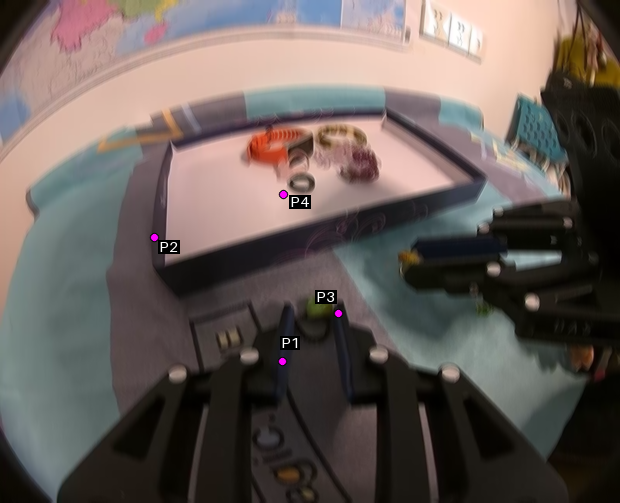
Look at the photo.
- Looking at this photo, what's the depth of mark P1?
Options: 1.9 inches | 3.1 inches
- 3.1 inches
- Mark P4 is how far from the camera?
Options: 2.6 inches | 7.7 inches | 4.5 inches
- 7.7 inches
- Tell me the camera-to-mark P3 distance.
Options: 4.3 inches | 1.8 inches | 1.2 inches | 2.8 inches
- 4.3 inches
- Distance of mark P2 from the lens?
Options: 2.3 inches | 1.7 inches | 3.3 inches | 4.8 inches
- 4.8 inches
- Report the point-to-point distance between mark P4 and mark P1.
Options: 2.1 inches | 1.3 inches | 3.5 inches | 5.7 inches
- 5.7 inches
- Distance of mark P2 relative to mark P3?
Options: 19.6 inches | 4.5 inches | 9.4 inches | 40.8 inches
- 4.5 inches
